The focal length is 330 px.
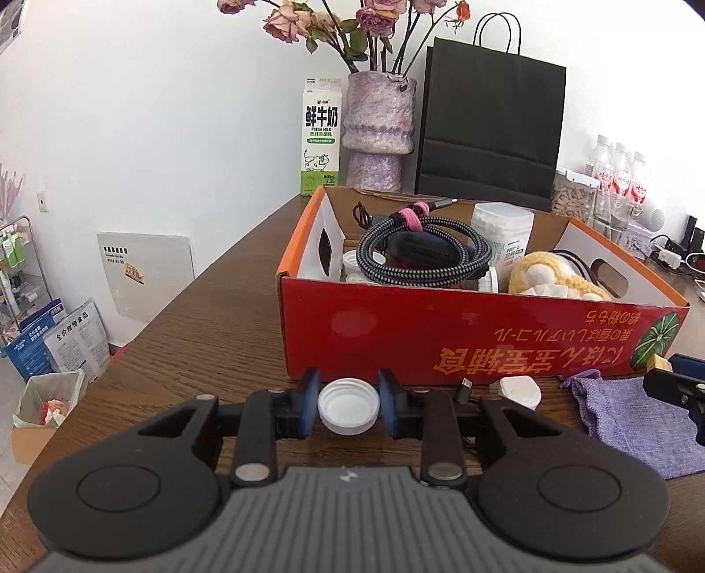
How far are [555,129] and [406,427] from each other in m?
0.60

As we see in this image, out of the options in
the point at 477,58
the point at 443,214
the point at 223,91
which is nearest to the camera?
the point at 443,214

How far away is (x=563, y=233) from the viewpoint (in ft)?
1.22

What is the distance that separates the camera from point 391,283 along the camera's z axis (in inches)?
7.50

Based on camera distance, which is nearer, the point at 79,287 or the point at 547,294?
the point at 547,294

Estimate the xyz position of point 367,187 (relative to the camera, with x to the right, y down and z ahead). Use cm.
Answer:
(3.2, -19.8, 58.4)

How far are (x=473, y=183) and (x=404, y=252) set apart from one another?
392mm

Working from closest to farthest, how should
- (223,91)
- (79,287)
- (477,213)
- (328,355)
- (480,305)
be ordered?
(480,305)
(328,355)
(477,213)
(223,91)
(79,287)

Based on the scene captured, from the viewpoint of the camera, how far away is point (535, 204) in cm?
53.3

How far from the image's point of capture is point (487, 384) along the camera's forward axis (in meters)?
0.20

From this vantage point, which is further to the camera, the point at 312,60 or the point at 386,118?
the point at 312,60

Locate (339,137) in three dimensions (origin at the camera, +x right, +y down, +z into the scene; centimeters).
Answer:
(-2.0, -29.5, 56.6)

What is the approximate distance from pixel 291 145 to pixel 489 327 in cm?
64.3

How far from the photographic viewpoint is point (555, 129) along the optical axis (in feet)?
1.49

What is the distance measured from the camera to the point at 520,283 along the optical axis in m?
0.25

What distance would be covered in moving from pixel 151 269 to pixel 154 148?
0.38 m

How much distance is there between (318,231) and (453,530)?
0.797 feet

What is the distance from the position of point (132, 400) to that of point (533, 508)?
21.4cm

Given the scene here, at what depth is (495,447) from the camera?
0.07 metres

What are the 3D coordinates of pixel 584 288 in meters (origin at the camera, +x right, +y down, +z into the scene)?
(0.190, -0.006, 0.218)

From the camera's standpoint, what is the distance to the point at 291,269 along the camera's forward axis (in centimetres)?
17.0

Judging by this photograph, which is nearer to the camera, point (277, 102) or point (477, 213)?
point (477, 213)

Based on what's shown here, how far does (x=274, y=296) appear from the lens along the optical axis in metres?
0.29
